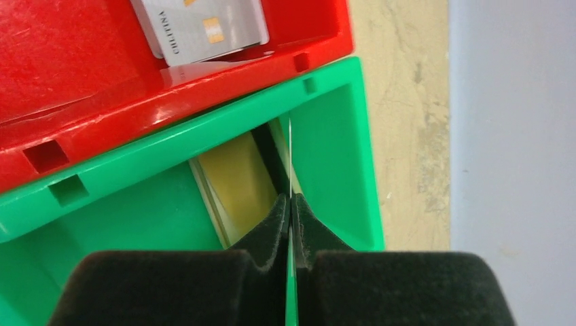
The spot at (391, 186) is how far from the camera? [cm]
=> 32.5 centimeters
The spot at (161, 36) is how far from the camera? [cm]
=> 12.9 centimeters
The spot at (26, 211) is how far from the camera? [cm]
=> 7.1 centimeters
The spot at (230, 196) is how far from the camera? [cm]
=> 17.7 centimeters
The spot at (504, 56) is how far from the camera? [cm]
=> 34.0 centimeters
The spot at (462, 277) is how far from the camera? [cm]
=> 3.2 centimeters
